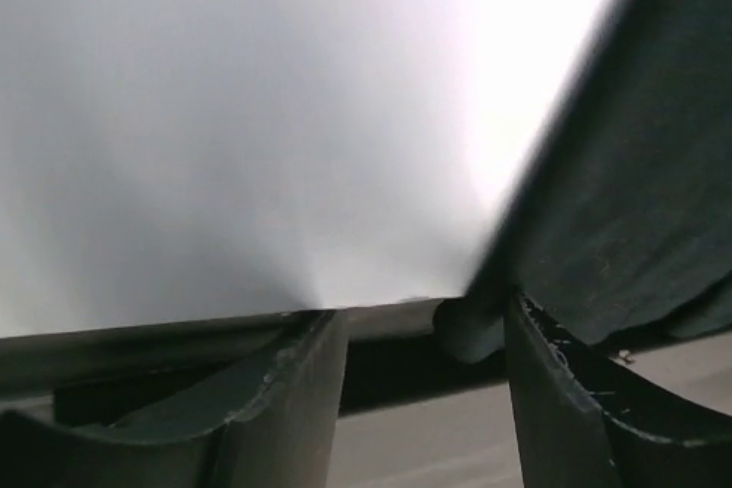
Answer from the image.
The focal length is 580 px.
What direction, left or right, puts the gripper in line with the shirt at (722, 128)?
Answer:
right
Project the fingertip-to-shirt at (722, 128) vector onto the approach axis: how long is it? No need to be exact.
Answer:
30 millimeters
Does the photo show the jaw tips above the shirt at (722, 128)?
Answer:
no
